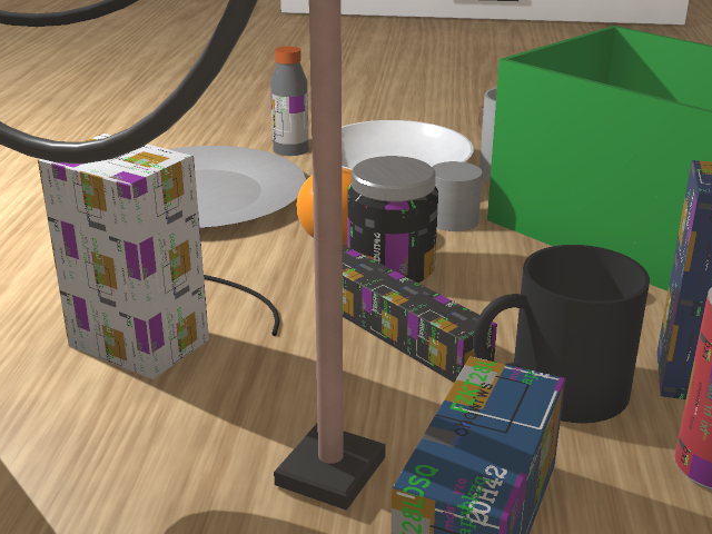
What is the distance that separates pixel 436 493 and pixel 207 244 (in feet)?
1.594

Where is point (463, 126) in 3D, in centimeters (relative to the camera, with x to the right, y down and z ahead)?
(14.2, -18.6, 123.1)

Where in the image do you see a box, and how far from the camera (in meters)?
[483,455], 0.524 meters

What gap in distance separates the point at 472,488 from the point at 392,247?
0.347m

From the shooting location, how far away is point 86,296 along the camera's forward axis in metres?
0.717

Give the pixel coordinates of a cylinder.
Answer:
(457, 195)

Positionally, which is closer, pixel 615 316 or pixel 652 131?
pixel 615 316

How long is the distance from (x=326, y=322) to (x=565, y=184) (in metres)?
0.407

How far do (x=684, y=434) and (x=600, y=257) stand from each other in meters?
0.150

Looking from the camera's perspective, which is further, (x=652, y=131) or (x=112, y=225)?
(x=652, y=131)

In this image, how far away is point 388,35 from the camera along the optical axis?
5.436 feet

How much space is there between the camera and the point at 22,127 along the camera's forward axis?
3.999 ft

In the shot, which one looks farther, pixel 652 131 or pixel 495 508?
pixel 652 131

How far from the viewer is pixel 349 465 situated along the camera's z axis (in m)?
0.604

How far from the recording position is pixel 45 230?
94.6cm

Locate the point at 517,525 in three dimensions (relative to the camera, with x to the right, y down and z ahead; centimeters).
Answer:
(9.0, 14.3, 51.7)

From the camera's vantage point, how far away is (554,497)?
599mm

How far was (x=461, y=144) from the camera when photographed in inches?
42.65

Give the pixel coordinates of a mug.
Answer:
(577,326)

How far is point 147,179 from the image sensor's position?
0.653m
